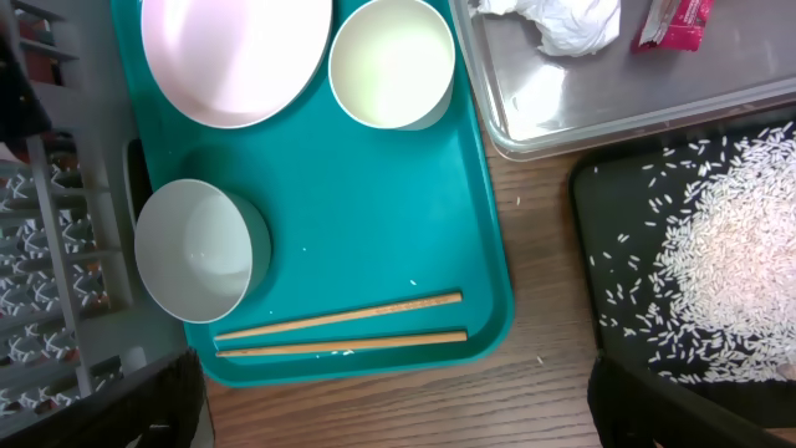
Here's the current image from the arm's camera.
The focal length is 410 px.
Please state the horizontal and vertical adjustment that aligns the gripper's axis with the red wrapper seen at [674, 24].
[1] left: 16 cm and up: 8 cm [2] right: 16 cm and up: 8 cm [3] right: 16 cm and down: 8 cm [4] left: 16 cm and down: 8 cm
2
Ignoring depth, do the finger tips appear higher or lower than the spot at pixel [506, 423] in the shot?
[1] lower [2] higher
2
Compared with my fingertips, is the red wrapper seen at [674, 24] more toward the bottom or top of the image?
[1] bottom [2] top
2
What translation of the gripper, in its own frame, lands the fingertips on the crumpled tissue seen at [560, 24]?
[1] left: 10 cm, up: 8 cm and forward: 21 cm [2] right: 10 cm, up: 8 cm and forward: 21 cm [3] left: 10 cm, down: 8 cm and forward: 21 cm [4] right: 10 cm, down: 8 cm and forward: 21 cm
2
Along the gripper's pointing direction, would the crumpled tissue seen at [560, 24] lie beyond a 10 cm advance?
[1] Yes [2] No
1
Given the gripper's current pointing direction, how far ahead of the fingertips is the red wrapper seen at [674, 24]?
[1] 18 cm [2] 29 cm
1
